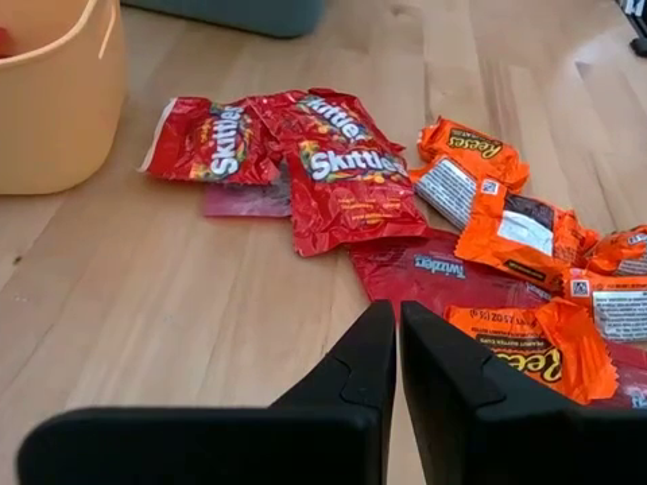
viewer distance to point (477,251): 8 inches.
depth reading for point (605,99): 14 inches.
point (477,288) distance to camera: 8 inches.
point (508,333) observed depth: 7 inches.
camera-nearest of point (235,427) and point (353,367): Point (235,427).
camera range to point (170,201): 9 inches.
measured distance point (477,288) to point (605,99): 10 inches.
estimated 3D distance, point (170,201) to point (477,251): 6 inches.
